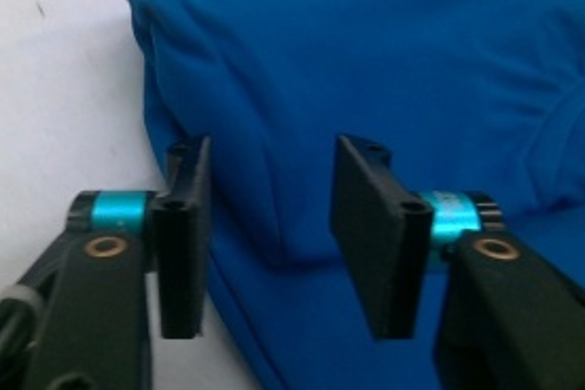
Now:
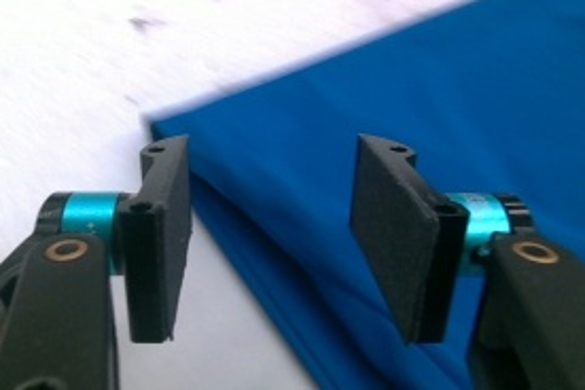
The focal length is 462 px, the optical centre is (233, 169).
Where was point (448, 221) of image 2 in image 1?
on the gripper
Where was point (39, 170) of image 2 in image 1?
hidden
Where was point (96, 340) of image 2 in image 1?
on the gripper
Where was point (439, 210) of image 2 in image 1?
on the gripper
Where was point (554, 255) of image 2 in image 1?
on the gripper
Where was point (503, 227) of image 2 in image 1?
on the gripper
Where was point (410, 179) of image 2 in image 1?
on the gripper
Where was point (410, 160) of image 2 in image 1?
on the gripper
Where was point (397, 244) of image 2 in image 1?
on the gripper
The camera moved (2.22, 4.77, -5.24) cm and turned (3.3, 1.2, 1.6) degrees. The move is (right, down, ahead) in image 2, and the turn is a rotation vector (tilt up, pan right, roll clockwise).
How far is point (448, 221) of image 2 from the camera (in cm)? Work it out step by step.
Same point in image 1: it moves with the camera, so can't triangulate
Depth: about 7.6 cm
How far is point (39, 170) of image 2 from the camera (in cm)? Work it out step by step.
Same point in image 1: hidden, so can't triangulate
Depth: about 15.7 cm
